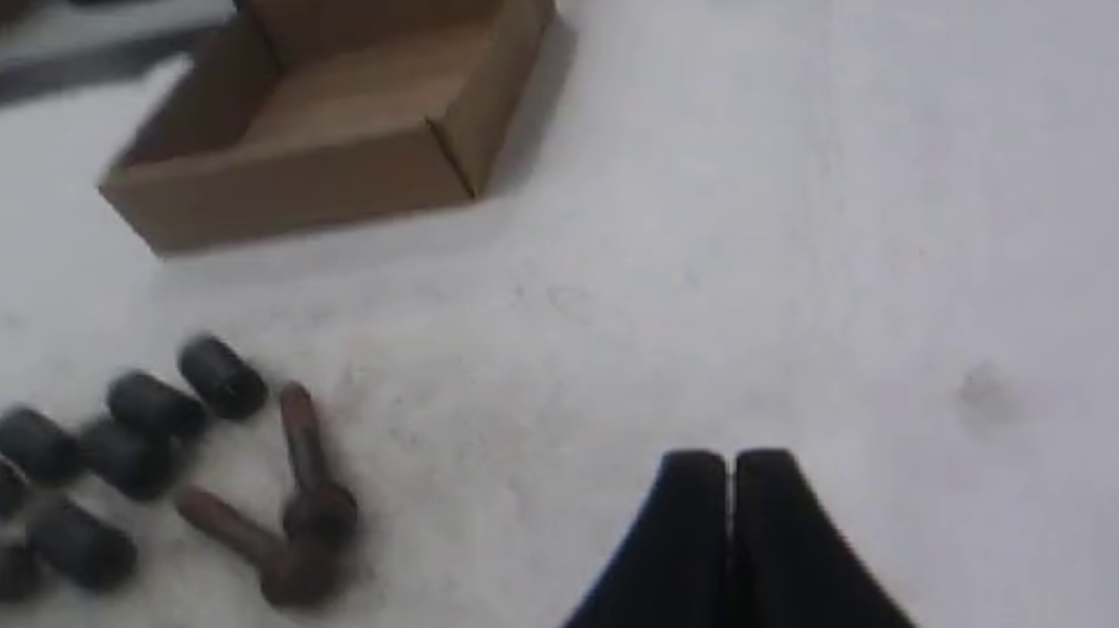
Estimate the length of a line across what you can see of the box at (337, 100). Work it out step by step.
Real size ≈ 17.5 cm
Edges: (123, 151), (536, 54)
Size in the image = √((536 − 123)² + (151 − 54)²) = 424 px
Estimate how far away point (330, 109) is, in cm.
52.9
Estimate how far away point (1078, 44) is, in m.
0.423
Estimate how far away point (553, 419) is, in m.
0.338
